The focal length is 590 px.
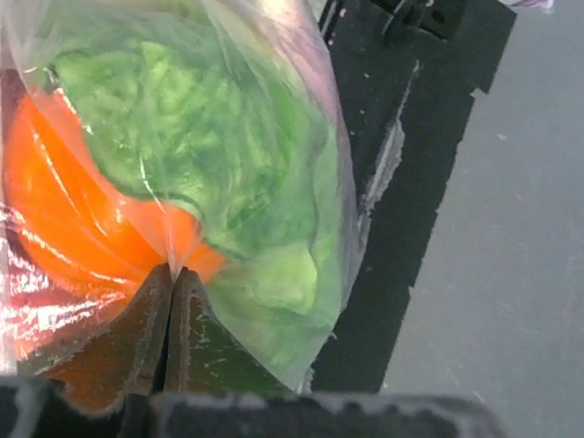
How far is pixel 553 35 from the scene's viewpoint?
45.6cm

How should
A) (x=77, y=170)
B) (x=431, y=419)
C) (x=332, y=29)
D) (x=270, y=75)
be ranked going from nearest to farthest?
1. (x=431, y=419)
2. (x=77, y=170)
3. (x=270, y=75)
4. (x=332, y=29)

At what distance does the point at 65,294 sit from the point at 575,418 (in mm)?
428

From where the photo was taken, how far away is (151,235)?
0.445ft

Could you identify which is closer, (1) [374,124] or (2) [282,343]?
(2) [282,343]

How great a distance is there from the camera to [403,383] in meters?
0.394

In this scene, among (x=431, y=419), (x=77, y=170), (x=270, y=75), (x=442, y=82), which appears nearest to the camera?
(x=431, y=419)

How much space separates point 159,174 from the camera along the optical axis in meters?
0.133

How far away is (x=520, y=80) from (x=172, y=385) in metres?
0.423

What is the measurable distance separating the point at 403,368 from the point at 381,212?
10.2cm

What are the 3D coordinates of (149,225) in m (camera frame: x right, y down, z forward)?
(-0.034, 0.002, 0.135)

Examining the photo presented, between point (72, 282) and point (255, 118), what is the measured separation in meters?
0.065

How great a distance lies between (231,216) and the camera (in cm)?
15.0

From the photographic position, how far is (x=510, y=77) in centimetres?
43.8

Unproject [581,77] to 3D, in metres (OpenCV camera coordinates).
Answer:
(0.212, -0.105, 0.468)

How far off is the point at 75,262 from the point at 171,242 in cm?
2.5

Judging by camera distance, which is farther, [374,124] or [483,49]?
[483,49]

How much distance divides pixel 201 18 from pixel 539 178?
345mm

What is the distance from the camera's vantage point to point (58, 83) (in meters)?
0.125

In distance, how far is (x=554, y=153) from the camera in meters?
0.454

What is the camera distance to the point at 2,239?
134 millimetres

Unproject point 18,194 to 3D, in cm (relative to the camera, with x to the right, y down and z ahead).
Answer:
(-6.6, -0.6, 13.4)
